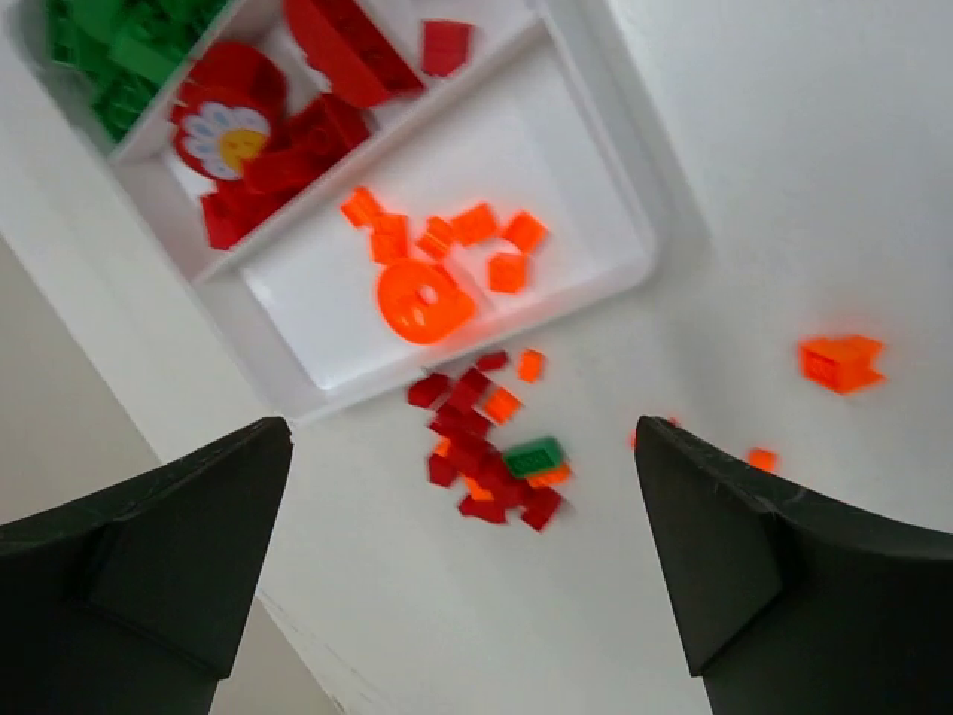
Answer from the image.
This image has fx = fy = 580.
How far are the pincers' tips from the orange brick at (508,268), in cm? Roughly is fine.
14
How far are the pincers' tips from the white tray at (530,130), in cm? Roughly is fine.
16
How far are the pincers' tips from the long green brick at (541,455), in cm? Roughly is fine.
18
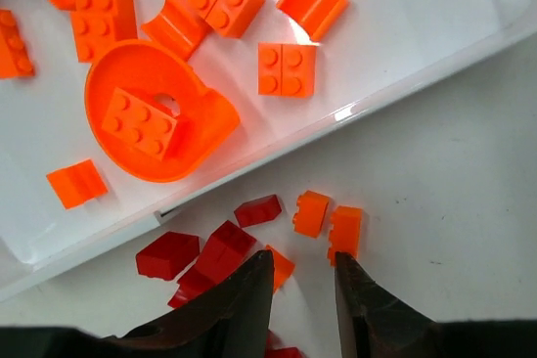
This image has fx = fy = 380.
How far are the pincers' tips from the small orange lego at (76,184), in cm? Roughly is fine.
10
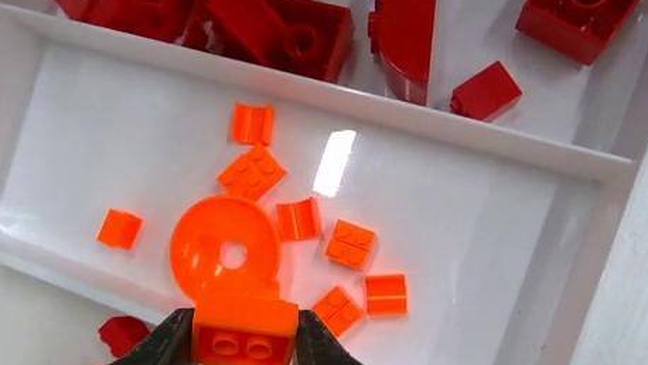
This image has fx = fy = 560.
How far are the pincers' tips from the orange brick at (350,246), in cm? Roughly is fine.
9
